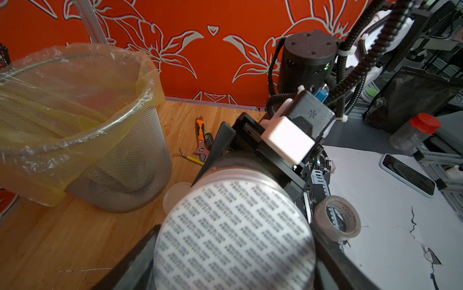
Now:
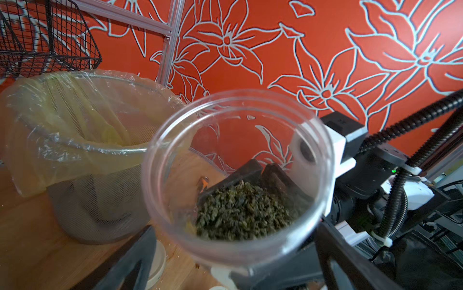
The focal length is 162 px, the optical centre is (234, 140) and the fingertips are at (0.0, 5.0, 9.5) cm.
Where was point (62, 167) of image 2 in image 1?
[60, 171]
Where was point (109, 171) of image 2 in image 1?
[103, 153]
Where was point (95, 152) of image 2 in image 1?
[75, 145]
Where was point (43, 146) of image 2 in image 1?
[25, 163]
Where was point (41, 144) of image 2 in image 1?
[22, 162]
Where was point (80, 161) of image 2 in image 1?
[71, 158]
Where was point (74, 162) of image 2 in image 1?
[65, 162]
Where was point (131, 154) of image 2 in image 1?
[110, 130]
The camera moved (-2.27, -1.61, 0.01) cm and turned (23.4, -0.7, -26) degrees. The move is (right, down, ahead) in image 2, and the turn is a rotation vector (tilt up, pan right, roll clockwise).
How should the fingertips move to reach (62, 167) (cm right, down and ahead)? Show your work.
In image 1: (60, 171)
Lens distortion: small, but non-square pixels can throw off triangulation
Depth by eye ≈ 21.0 cm
Right of the camera ≈ -22.3 cm
Down from the camera ≈ 3.3 cm
Offset = (right, down, depth) - fingertips = (-22.3, 3.3, 21.0) - (0.0, 5.0, 9.5) = (-22.3, -1.7, 11.5) cm
Between the fingers? no
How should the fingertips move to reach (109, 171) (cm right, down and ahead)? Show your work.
In image 1: (103, 153)
Lens distortion: small
Corrected for the turn = (103, 153) rotated by (-23.4, 0.7, 26) degrees = (94, 158)
Disparity in x = 94 - 109 = -15 px
Pixels from centre = 94 - 234 = -140 px
Depth = (focal length × move right - pixels from centre × move ahead) / disparity = (162 × (-2.27) - (-140) × 0.01) / (-15) = (-367.74 - (-1.4)) / (-15) = -366.34 / (-15) = 24.4 cm
Right of the camera ≈ -18.8 cm
Down from the camera ≈ 4.4 cm
Offset = (right, down, depth) - fingertips = (-18.8, 4.4, 24.4) - (0.0, 5.0, 9.5) = (-18.8, -0.6, 14.9) cm
Between the fingers? no
